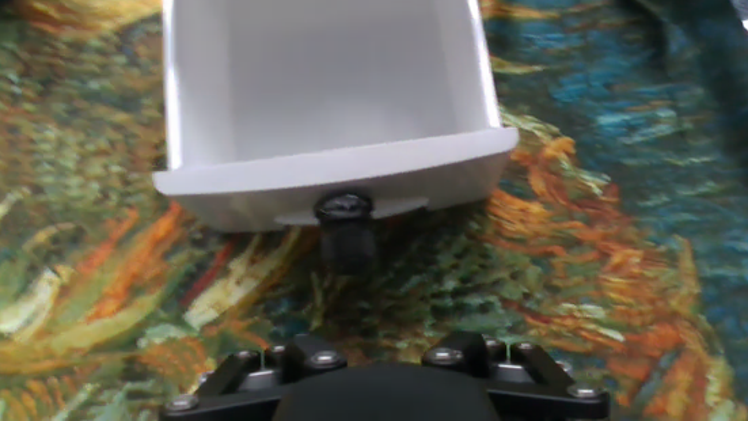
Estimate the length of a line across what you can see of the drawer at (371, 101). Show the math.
True size ≈ 15.8 cm
Edge pixels: (166, 101), (496, 101)
Size in pixels = 496 - 166 = 330 px
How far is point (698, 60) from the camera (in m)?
0.387
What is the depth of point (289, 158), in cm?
28.4
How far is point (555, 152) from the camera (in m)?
0.378
